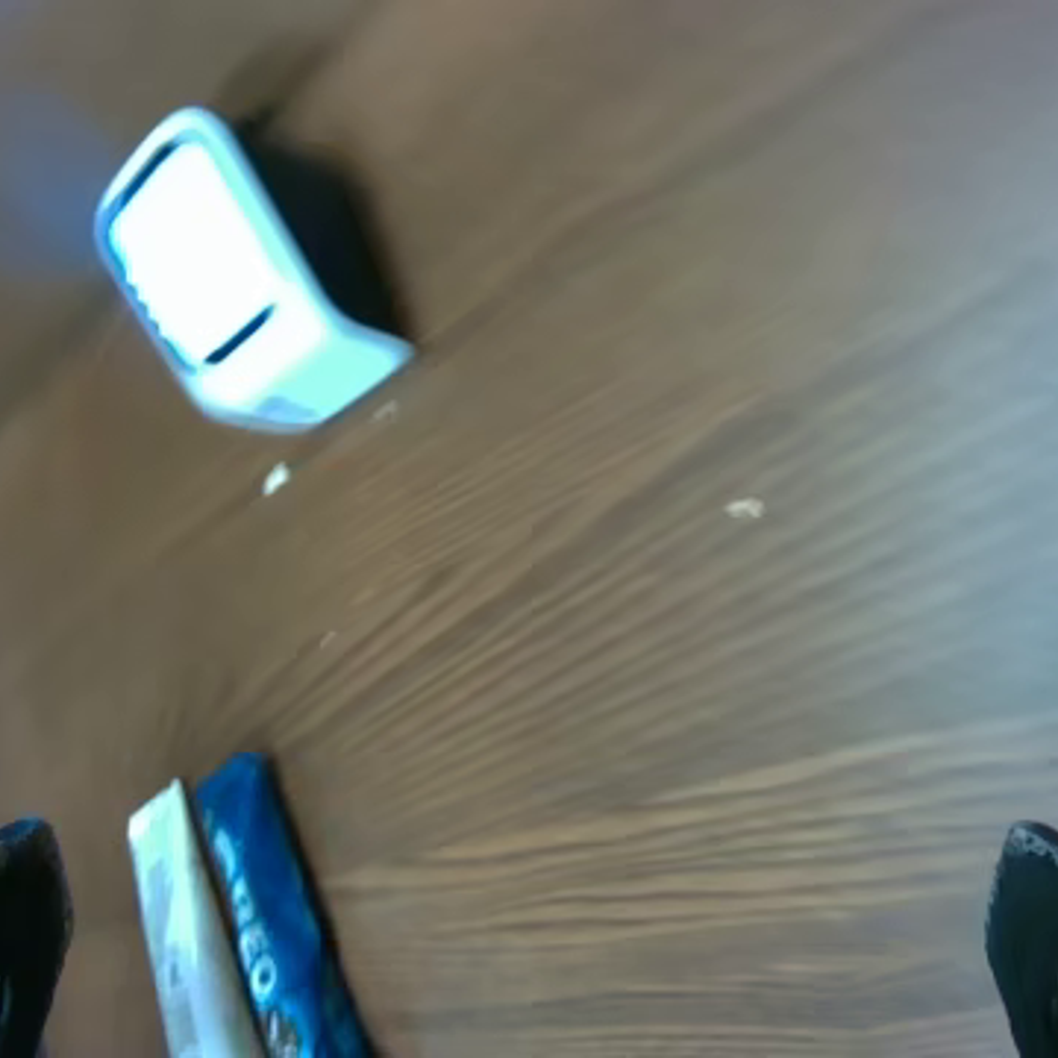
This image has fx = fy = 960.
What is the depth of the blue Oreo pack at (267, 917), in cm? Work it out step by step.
True span ≈ 4.0 cm
Edges: (234, 929), (311, 902)
Apparent span = √((311 - 234)² + (929 - 902)²) = 82 px
Depth = focal length × true span / apparent span = 960 × 4.0 / 82 = 46.8 cm
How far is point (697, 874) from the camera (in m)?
0.360
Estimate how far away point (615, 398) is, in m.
0.371
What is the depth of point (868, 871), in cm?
31.9
